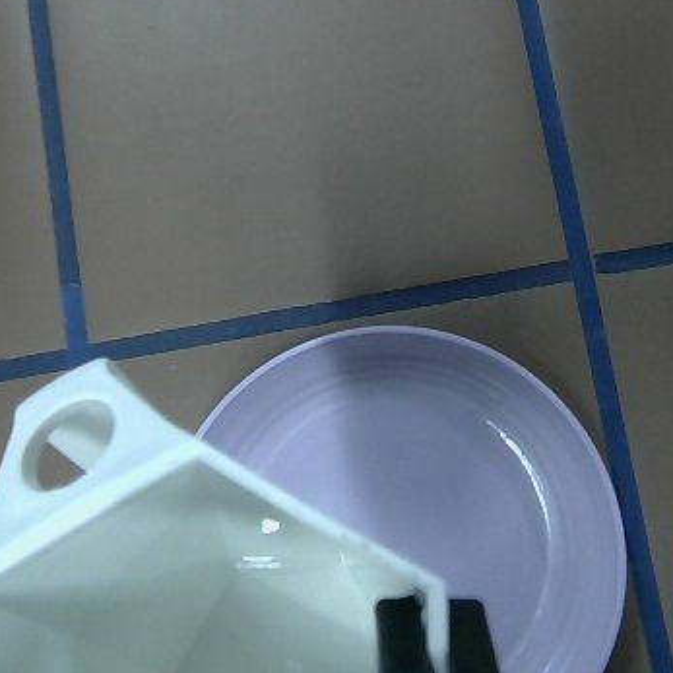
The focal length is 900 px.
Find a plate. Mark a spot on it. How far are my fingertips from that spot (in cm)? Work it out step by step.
Where the fingertips would meet: at (439, 643), depth ≈ 16.0 cm
Plate: at (414, 433), depth ≈ 40.8 cm
Forward = object depth - fingertip depth = 40.8 - 16.0 = 24.8 cm
Right of the fingertips ≈ 0.7 cm
Down from the fingertips ≈ -0.5 cm
Straight-line distance = √(forward² + right² + down²) = √(24.8² + 0.7² + (-0.5)²) = 24.8 cm
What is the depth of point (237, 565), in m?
0.223
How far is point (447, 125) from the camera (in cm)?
42.7
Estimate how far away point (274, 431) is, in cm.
40.7
